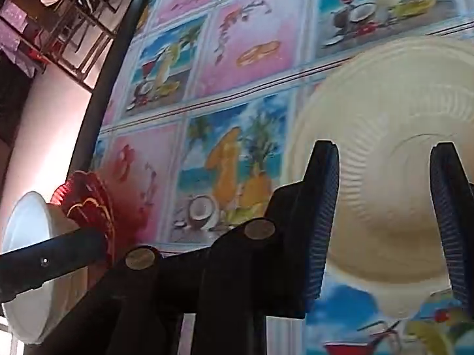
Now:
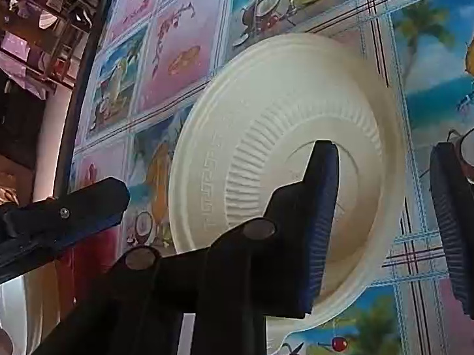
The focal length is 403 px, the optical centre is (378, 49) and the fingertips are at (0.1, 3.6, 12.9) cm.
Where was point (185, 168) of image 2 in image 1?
[298, 150]
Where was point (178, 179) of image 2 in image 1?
[291, 160]
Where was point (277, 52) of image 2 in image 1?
[413, 53]
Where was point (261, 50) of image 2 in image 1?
[393, 50]
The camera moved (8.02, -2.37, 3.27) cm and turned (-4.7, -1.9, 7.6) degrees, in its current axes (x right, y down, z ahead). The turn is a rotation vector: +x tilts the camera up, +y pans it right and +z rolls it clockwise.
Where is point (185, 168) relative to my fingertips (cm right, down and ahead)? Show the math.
Same point in image 1: (298, 150)
Lens distortion: too large to triangulate
Depth ~ 20.5 cm
Right of the camera ~ -11.1 cm
Down from the camera ~ 6.8 cm
From the fingertips = (right, down, depth) - fingertips = (-11.1, 6.8, 20.5) - (0.1, 3.6, 12.9) = (-11.2, 3.2, 7.6) cm
If I closed now, would that point be between the fingertips? no
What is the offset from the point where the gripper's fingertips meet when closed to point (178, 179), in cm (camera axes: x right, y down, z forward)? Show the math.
Same point in image 1: (291, 160)
Lens distortion: too large to triangulate
Depth ~ 20.1 cm
Right of the camera ~ -11.4 cm
Down from the camera ~ 7.5 cm
From the fingertips = (right, down, depth) - fingertips = (-11.4, 7.5, 20.1) - (0.1, 3.6, 12.9) = (-11.5, 3.9, 7.2) cm
If I closed now, would that point be between the fingertips? no
